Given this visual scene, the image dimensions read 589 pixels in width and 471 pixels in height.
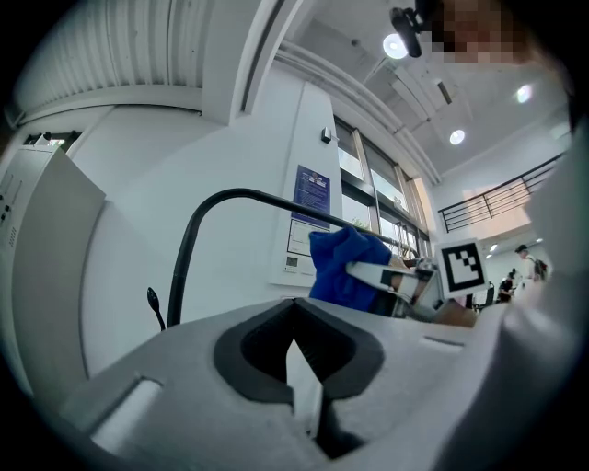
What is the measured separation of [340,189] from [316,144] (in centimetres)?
50.4

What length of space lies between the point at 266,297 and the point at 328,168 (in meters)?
1.106

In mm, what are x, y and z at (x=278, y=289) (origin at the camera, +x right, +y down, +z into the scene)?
(-88, 304, 722)

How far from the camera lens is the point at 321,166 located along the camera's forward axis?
43.55 inches

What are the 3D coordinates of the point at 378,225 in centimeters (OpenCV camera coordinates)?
(111.3, -10.3, 167.6)

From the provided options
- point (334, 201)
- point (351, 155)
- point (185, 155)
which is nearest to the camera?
point (185, 155)

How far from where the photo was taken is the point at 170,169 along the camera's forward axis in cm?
61.3

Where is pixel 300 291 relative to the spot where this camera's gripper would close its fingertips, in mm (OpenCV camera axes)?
(26, 281, 661)

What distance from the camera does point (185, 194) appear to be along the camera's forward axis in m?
0.632

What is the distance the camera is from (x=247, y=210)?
0.763 m

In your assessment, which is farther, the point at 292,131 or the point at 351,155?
the point at 351,155

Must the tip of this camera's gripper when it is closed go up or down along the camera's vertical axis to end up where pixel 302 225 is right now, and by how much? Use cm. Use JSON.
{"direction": "up", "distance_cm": 10.2}

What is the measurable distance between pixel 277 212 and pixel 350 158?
6.921ft

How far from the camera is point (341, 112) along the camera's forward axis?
2.296 metres

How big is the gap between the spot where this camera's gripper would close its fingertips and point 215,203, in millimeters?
267

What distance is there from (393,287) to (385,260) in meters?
0.050

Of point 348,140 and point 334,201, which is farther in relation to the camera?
point 348,140

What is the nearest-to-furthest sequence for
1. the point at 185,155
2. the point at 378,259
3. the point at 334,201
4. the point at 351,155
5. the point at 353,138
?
the point at 378,259
the point at 185,155
the point at 334,201
the point at 351,155
the point at 353,138

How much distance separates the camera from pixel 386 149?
9.337 ft

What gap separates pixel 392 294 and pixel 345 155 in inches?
101.30

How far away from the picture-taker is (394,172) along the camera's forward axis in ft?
10.066

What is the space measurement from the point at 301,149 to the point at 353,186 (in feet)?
3.017

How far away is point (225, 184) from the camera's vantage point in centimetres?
74.0

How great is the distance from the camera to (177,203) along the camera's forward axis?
604 millimetres

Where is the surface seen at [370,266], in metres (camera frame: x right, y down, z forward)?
(0.109, 0.047, 0.182)

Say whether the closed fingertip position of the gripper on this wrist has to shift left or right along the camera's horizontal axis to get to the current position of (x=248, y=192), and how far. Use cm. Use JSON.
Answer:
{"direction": "left", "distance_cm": 11.3}

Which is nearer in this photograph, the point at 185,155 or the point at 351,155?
the point at 185,155
